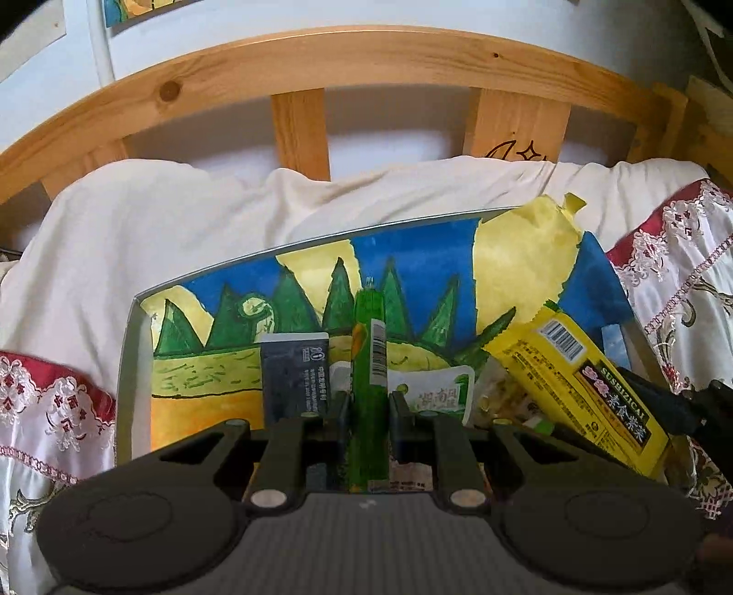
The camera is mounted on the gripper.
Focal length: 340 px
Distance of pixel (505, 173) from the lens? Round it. It's roughly 28 centimetres from the lens.
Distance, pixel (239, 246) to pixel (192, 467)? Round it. Estimated: 21 centimetres.
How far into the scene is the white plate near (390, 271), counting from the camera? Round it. There isn't a white plate in this view.
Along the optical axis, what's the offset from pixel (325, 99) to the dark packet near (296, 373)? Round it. Just about -5 centimetres.
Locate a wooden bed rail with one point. (367, 60)
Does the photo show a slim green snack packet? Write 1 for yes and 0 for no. 1
